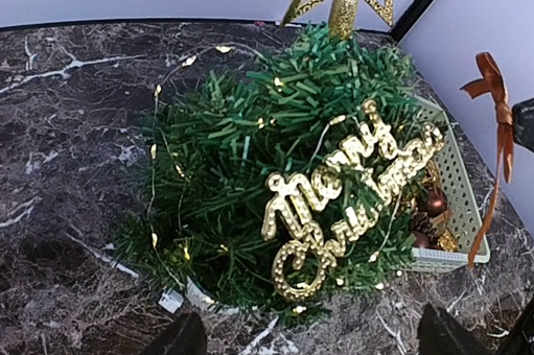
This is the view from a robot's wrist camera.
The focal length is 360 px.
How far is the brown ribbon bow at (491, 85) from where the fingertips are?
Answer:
About 139 mm.
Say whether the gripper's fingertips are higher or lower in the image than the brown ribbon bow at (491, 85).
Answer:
Lower.
